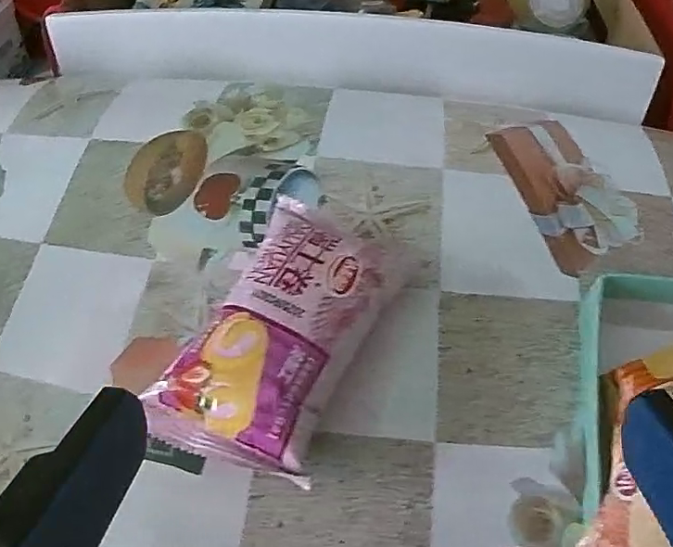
Seen from the camera, of the pink packet at <282, 337> and pixel <244, 239> the further one is pixel <244, 239>.
A string stretched from the pink packet at <282, 337> to pixel <132, 247> would measure 0.10 m.
The depth of pixel <44, 497> is 0.07 m.
distance from pixel <28, 330> to pixel <289, 521> is roughly 0.14 m
Of the pair pixel <28, 330> and pixel <173, 96>, the one farther out is pixel <173, 96>.
